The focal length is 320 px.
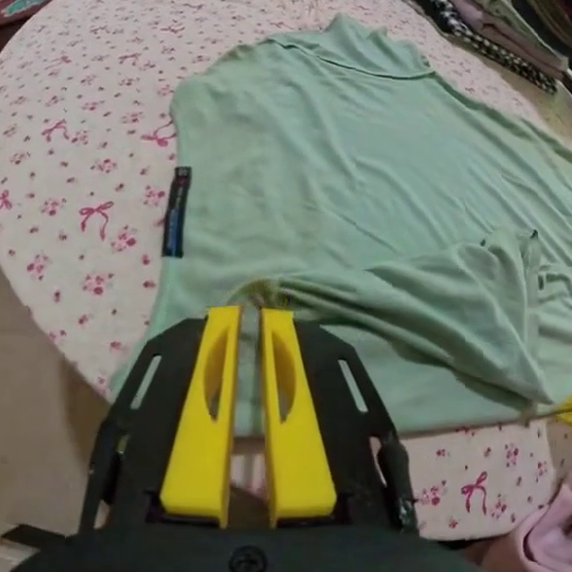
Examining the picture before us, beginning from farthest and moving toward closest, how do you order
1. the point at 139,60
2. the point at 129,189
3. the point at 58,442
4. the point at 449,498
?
the point at 58,442, the point at 139,60, the point at 129,189, the point at 449,498

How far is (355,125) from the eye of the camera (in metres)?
0.23

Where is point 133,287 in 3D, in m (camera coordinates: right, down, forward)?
(-0.078, 0.000, 0.152)

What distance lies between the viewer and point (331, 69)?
25.9 centimetres

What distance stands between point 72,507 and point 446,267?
0.94 meters

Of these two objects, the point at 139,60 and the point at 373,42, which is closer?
the point at 139,60

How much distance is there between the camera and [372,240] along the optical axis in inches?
7.48

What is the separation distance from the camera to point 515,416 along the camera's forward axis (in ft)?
0.54

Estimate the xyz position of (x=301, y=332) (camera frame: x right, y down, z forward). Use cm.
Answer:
(0.5, 1.5, 10.7)

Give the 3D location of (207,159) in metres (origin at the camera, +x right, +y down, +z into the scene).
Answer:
(-0.048, -0.080, 0.190)

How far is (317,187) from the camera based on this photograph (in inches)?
7.75

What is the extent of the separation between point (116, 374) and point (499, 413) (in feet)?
0.71

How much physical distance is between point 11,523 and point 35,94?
1.01m

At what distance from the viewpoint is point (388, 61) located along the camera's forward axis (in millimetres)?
291

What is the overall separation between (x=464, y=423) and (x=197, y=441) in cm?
15.6

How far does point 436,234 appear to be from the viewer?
205mm

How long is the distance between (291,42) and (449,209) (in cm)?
21.5

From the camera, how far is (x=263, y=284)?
0.538ft

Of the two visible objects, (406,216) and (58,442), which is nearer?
(406,216)

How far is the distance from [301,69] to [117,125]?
0.16 metres

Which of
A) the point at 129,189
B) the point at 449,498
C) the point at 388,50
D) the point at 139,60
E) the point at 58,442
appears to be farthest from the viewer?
the point at 58,442

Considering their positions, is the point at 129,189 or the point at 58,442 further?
the point at 58,442

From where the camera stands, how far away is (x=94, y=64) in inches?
8.76
